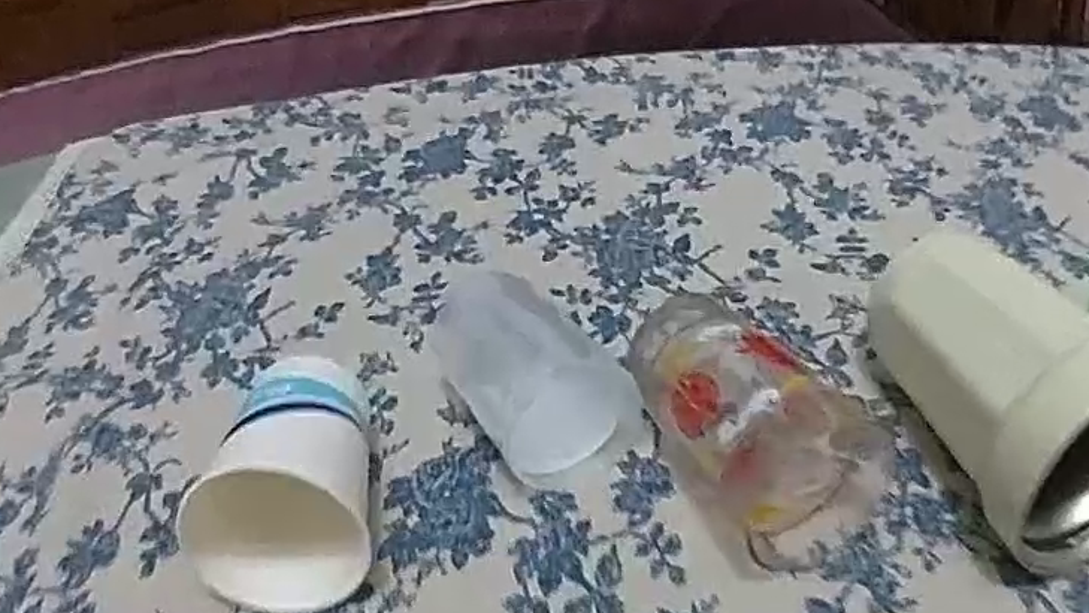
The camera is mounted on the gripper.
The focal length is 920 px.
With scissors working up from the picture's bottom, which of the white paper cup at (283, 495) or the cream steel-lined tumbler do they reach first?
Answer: the white paper cup
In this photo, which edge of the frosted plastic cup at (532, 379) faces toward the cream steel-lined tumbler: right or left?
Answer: right
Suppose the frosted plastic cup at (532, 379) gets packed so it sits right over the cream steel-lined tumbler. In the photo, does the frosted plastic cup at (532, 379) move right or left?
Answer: right
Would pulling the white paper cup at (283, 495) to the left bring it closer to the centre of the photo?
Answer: no
